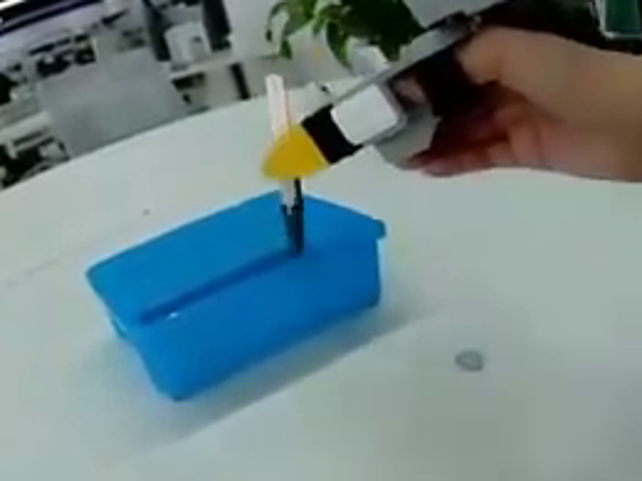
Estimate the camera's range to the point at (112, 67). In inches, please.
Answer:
approx. 66.6 in
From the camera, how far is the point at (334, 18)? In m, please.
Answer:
approx. 0.734 m
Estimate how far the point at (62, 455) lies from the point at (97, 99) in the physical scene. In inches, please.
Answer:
approx. 64.6 in
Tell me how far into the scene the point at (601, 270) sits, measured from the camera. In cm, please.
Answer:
approx. 37.1 cm
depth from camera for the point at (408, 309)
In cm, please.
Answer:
approx. 33.7 cm
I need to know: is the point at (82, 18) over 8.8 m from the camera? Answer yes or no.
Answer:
no
